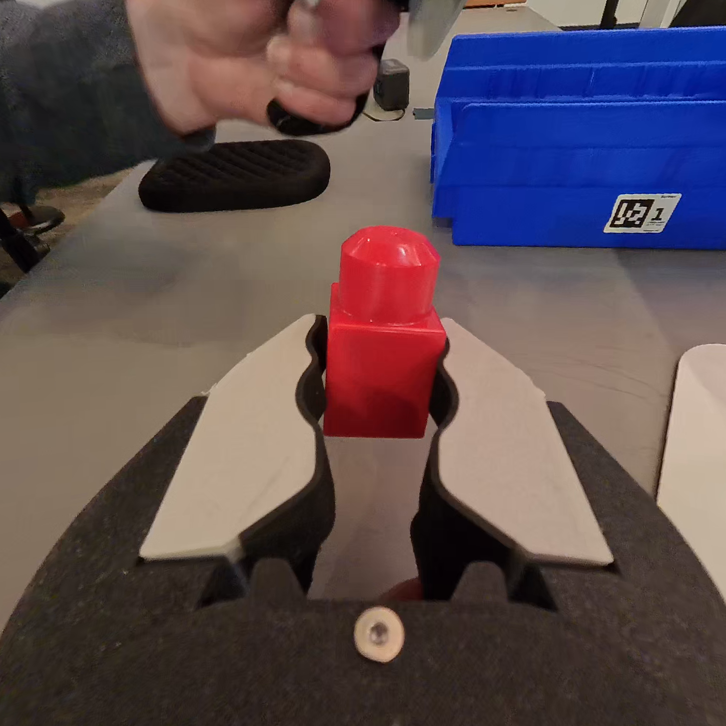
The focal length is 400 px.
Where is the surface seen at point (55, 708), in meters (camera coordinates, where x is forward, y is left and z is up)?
(0.048, 0.035, -0.039)

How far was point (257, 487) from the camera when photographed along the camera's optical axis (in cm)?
7.2

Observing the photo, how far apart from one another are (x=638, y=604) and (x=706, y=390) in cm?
21.2

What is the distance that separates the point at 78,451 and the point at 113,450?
0.018 meters

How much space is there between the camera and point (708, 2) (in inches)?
36.17

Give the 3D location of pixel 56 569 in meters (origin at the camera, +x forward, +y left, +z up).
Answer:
(0.061, 0.044, -0.030)

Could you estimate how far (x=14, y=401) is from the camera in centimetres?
24.0

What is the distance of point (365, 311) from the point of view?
0.104m

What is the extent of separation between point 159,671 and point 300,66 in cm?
23.8

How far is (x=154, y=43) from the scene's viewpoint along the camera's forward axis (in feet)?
0.729

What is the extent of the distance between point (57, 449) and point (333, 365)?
189 millimetres

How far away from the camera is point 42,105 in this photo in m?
0.237

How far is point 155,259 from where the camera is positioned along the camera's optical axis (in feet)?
1.094

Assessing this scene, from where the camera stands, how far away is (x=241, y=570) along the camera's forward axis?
0.211 ft

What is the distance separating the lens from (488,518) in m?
0.067

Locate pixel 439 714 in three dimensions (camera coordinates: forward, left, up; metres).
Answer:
(0.043, -0.008, -0.037)
